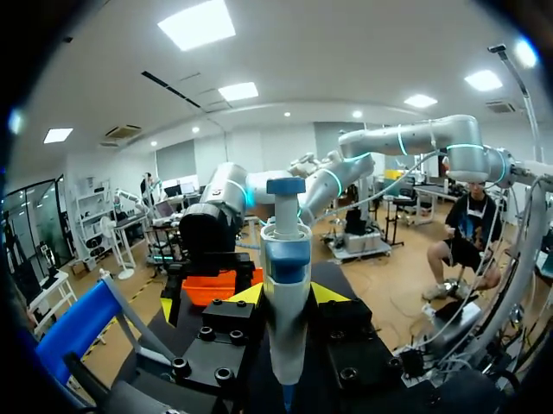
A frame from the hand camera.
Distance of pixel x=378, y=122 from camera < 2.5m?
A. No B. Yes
A
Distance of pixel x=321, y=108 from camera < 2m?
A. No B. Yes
A
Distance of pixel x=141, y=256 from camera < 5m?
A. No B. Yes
B
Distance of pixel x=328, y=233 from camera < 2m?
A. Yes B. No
B
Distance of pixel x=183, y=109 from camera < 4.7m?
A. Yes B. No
A
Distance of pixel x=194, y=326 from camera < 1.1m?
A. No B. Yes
B
